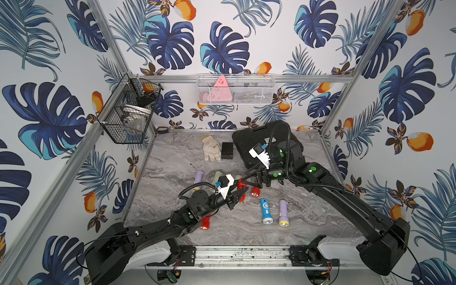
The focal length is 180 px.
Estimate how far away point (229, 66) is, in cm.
91.8
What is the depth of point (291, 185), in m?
0.980
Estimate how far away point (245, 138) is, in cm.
110.3
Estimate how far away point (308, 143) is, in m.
1.174
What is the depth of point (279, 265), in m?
0.751
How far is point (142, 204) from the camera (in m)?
0.910
